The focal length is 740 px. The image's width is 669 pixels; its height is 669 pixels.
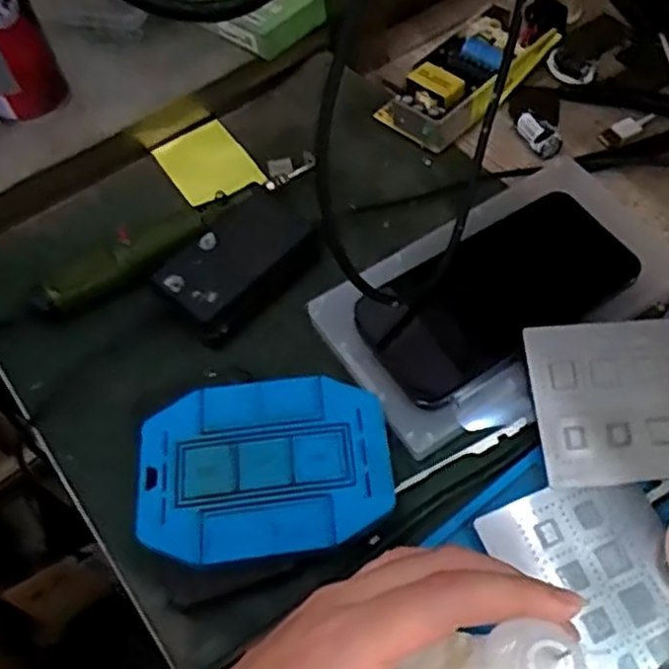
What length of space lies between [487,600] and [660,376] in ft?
0.560

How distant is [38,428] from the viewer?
395 millimetres

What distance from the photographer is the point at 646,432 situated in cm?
35.0

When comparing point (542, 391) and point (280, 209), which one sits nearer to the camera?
point (542, 391)

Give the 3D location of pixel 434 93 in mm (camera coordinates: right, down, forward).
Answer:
(65, -156, 471)

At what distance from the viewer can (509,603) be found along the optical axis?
24.9 centimetres

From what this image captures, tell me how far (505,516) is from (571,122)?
0.275m

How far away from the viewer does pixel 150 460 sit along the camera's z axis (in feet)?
1.171

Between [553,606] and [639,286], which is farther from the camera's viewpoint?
[639,286]

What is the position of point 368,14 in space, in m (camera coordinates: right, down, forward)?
(0.023, -0.214, 0.488)

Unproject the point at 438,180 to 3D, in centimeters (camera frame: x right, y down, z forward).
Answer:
(6.6, -9.8, 46.6)

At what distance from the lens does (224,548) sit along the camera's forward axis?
328 millimetres

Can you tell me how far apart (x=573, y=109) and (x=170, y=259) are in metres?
0.282

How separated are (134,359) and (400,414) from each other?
14.4cm

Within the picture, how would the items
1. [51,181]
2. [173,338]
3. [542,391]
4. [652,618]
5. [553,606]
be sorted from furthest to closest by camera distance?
[51,181]
[173,338]
[542,391]
[652,618]
[553,606]

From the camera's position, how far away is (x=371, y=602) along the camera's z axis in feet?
0.832

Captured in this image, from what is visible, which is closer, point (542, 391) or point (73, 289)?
point (542, 391)

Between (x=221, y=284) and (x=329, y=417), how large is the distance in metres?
0.097

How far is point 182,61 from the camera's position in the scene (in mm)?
489

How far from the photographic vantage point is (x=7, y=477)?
2.099ft

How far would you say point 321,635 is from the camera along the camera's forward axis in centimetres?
25.1

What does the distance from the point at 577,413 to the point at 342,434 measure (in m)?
0.114

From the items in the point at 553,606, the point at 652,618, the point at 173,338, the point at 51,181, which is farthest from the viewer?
the point at 51,181
